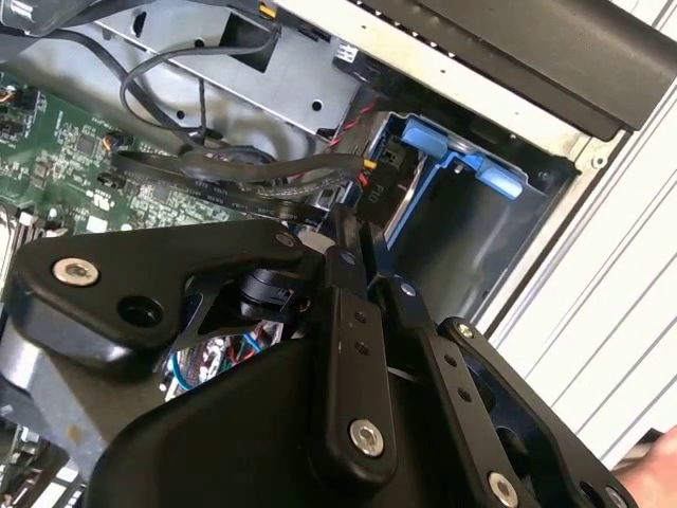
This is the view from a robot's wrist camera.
Operator: Find the depth of the point at (532,49). Measure in cm. Use a full sentence.
Robot: The point at (532,49) has a depth from the camera of 13.1 cm.
Operator: How far apart are the point at (407,404) and the point at (322,436) in real space, point to point in cm? Use a full sentence.
Robot: The segment joining the point at (407,404) and the point at (322,436) has a length of 2.7 cm.
Operator: Need the closer of the point at (291,258) and the point at (549,345) to the camera. Use a full sentence.
Robot: Comparing the point at (291,258) with the point at (549,345), the nearer to the camera is the point at (291,258).
Operator: Please identify which of the point at (407,404) and the point at (295,268) is nearest the camera. Use a full sentence.
Robot: In this photo, of the point at (407,404) and the point at (295,268), the one closer to the camera is the point at (407,404).
Operator: Tell me whether the point at (322,436) is closer to the camera than the point at (344,333). Write 1 for yes and 0 for no.
Robot: 1
